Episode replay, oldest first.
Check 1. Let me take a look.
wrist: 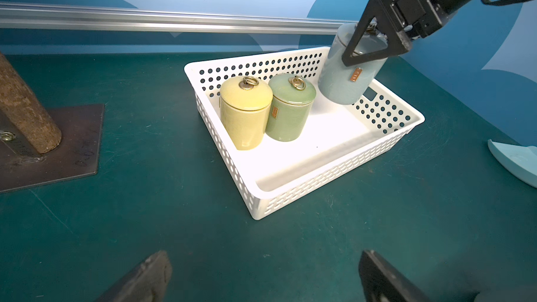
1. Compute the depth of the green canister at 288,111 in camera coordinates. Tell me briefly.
The camera is 12.0 inches from the green canister at 288,111.
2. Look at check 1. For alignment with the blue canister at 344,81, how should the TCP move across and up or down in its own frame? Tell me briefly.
Correction is 4.6 inches right and 1.1 inches up.
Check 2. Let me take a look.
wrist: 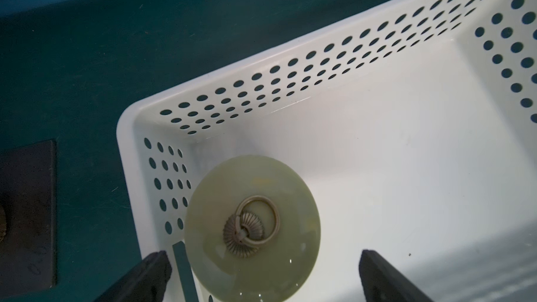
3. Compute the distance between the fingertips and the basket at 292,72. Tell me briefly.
4.9 inches away.
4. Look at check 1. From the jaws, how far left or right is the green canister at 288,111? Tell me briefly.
For the green canister at 288,111: 1.4 inches right.
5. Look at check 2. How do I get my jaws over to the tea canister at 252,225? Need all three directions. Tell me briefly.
I'd say 0.3 inches left, 0.2 inches up and 0.4 inches forward.
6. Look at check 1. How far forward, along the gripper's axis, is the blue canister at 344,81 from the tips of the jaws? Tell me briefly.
Close to 9.4 inches.
